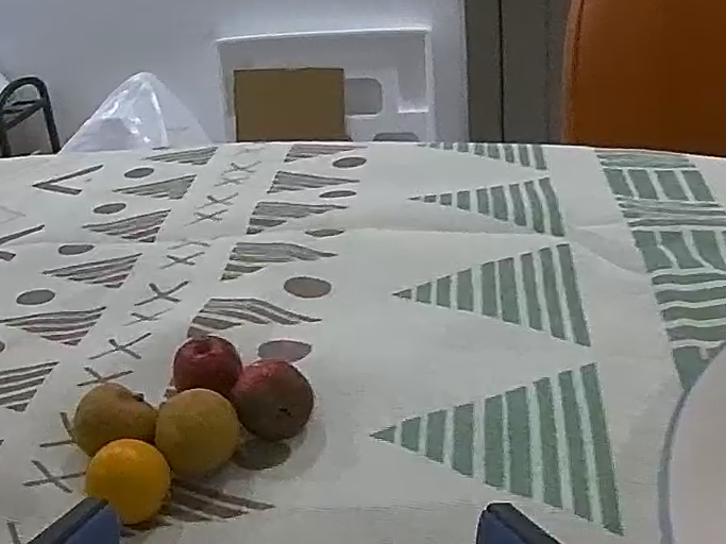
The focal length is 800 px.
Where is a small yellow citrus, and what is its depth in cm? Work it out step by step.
Position in the image: (127, 473)
Edges: (97, 451), (162, 503)
Apparent span = sqrt((162 - 97)^2 + (503 - 451)^2) = 83 px
Physical span: about 2.4 cm
Distance from the camera = focal length * physical span / apparent span = 800 * 2.4 / 83 = 23.1 cm
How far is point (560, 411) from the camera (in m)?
0.242
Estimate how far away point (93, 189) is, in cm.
45.4
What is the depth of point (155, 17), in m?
1.697
